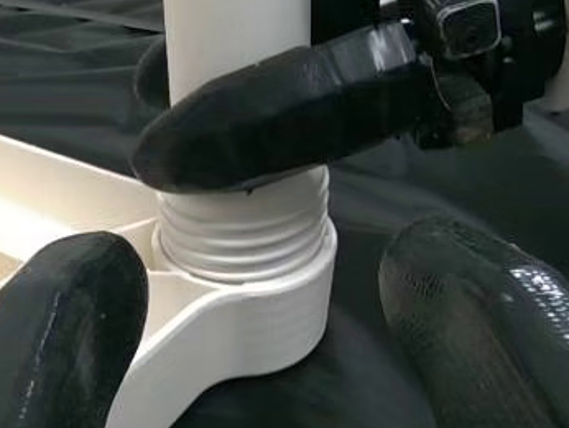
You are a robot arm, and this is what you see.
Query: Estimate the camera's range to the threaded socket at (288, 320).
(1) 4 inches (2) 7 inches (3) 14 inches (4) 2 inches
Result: 2
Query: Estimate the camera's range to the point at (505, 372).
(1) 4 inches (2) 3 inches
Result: 2
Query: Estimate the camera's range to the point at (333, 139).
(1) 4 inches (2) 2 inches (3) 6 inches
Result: 3
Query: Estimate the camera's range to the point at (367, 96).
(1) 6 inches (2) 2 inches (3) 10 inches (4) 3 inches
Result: 1
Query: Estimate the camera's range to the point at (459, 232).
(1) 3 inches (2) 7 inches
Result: 1
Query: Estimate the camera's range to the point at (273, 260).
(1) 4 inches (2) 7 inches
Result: 2
